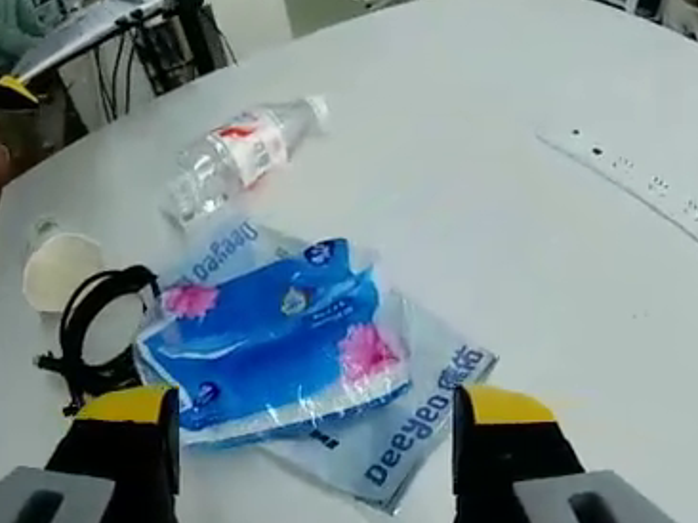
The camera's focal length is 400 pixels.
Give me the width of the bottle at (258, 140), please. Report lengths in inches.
2.2 in, roughly.
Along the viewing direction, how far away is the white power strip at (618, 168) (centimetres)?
28.1 cm.
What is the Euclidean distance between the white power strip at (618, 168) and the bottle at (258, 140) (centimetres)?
roughly 32.7 cm
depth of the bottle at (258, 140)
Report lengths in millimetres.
338 mm or so.
